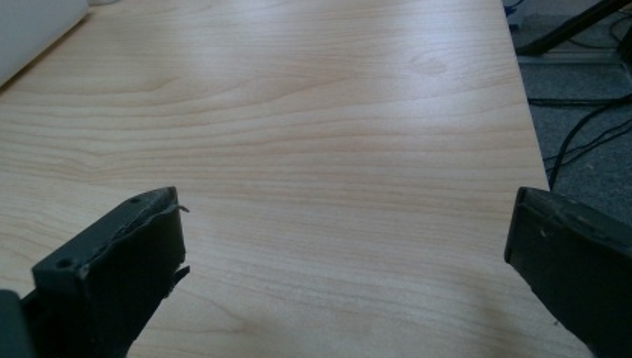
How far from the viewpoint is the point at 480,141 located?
14.0 centimetres

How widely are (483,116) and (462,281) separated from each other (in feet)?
0.27

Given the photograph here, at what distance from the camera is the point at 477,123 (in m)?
0.15

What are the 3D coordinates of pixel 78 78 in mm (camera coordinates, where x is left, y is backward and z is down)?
(163, -226, -69)

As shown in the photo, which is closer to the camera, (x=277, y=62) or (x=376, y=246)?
(x=376, y=246)

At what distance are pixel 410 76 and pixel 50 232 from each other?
0.19 meters

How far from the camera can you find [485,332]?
0.316 feet

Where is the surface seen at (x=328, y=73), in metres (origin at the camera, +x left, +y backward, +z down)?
(-0.007, -0.186, -0.060)

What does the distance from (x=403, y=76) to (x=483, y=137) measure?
0.183 ft

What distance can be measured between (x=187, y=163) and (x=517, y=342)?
0.480 feet

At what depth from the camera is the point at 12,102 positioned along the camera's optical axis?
0.22m

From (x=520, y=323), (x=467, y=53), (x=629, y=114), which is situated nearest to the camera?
(x=520, y=323)

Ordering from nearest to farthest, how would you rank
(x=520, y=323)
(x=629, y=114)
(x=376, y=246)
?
(x=520, y=323) < (x=376, y=246) < (x=629, y=114)

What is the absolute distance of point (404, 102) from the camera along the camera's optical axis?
16.3 cm

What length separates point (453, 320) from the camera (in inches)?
3.92

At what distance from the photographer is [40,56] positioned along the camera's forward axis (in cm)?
25.5

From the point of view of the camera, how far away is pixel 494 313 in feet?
0.33

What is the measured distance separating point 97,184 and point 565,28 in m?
1.27

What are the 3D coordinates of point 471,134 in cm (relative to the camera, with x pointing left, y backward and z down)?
(-6.8, -14.4, -2.0)

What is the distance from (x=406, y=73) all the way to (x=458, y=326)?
12.8 cm

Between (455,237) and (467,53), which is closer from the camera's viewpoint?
(455,237)

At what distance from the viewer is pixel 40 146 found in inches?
7.27

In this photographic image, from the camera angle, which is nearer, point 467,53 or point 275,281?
point 275,281
